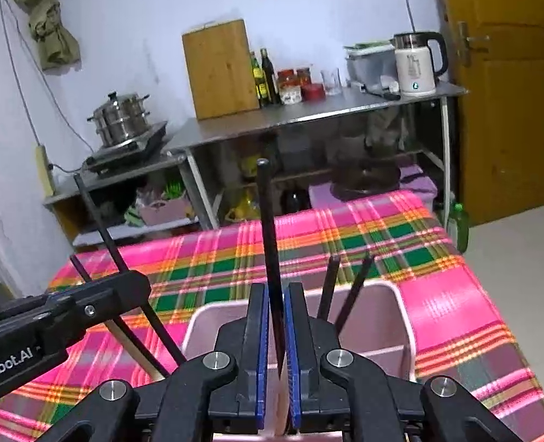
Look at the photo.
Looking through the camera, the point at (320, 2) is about 52 in away.
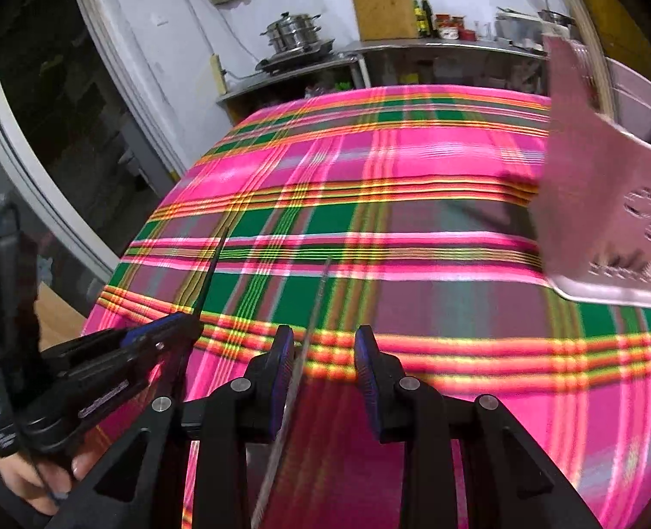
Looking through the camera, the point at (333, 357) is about 6 in away.
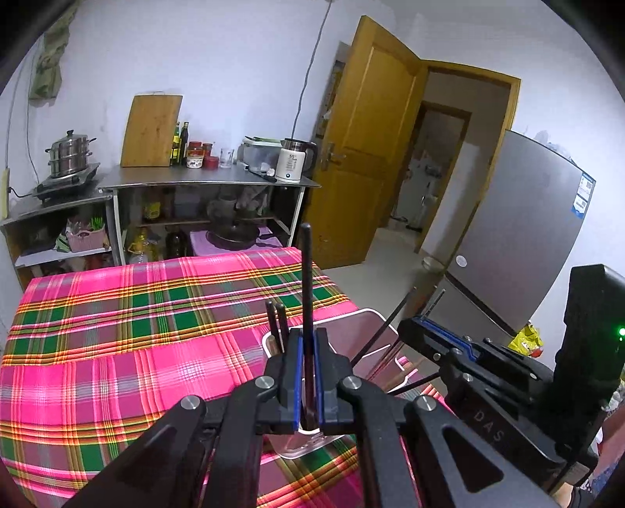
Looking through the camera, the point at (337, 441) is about 10 in away.
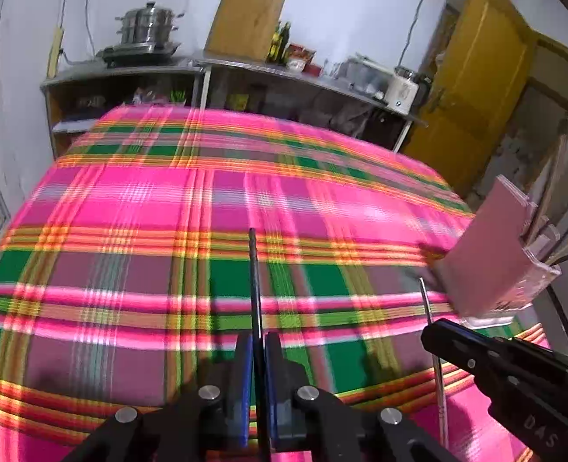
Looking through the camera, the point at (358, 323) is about 8 in away.
